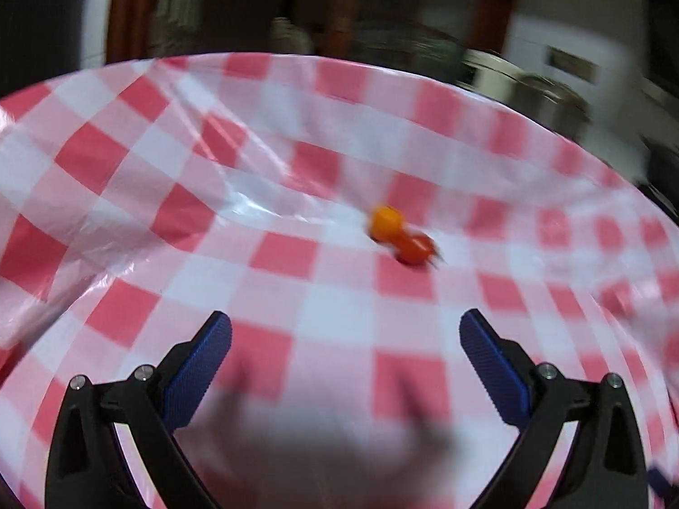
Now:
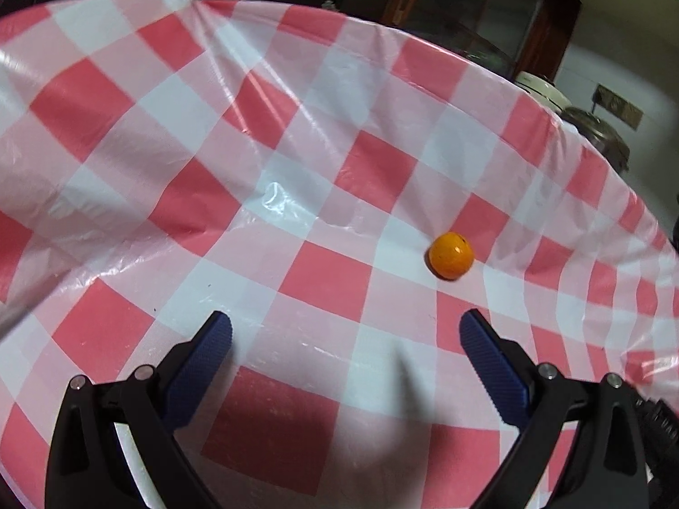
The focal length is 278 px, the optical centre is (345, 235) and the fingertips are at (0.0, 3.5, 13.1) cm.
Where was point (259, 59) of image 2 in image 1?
[212, 101]
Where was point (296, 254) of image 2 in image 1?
[261, 242]
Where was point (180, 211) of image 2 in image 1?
[172, 222]
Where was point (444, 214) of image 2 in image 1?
[376, 192]
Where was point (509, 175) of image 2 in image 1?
[427, 150]
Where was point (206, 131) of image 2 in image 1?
[182, 163]
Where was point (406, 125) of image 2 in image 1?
[331, 129]
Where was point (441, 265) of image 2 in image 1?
[379, 233]
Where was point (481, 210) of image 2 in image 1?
[407, 183]
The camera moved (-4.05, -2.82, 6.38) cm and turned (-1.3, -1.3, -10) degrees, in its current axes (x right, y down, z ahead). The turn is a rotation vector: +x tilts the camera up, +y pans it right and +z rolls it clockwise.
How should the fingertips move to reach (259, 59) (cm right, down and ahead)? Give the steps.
Match in image 1: (212, 101)
Lens distortion: too large to triangulate
Depth ≈ 20.6 cm
Right of the camera ≈ -7.8 cm
Down from the camera ≈ -15.9 cm
Offset = (right, down, depth) − fingertips = (-7.8, -15.9, 20.6) − (0.0, 3.5, 13.1) = (-7.8, -19.4, 7.5) cm
Between the fingers? no
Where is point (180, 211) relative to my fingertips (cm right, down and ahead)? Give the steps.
Match in image 1: (172, 222)
Lens distortion: too large to triangulate
Depth ≈ 16.5 cm
Right of the camera ≈ -11.2 cm
Down from the camera ≈ -1.6 cm
Offset = (right, down, depth) − fingertips = (-11.2, -1.6, 16.5) − (0.0, 3.5, 13.1) = (-11.2, -5.1, 3.4) cm
Between the fingers? no
